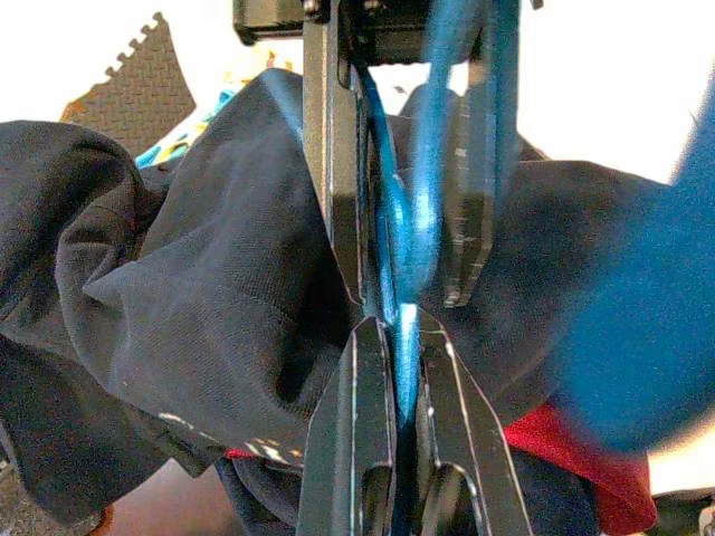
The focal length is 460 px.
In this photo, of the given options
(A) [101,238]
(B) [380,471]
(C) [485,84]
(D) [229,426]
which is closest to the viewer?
(B) [380,471]

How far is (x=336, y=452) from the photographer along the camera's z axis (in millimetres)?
67

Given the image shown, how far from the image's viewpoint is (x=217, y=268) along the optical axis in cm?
16.7

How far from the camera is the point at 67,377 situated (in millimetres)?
266

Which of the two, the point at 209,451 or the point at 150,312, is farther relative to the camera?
the point at 209,451

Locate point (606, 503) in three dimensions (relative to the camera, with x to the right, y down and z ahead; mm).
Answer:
(134, 132, 249)

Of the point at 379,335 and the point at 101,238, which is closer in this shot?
the point at 379,335

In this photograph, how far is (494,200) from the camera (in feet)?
0.358

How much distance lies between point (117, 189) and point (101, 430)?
0.142 meters

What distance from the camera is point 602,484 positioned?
0.233 m

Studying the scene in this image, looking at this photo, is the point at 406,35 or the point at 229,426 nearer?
the point at 406,35

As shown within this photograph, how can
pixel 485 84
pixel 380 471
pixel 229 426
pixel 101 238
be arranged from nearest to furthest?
pixel 380 471, pixel 485 84, pixel 229 426, pixel 101 238

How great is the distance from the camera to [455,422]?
2.78 inches

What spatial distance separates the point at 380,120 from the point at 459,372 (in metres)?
0.069

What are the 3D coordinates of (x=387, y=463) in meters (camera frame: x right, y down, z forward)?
(0.003, 0.028, 0.064)

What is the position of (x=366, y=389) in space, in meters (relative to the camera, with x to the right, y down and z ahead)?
(0.001, 0.021, 0.075)

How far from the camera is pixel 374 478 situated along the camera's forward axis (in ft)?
0.211

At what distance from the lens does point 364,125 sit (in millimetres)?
118

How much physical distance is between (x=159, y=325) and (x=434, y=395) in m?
0.146

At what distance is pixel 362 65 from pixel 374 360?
0.087 meters

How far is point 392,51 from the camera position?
0.132m

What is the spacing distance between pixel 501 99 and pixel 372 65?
4.4 centimetres

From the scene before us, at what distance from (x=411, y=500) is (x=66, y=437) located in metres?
0.256
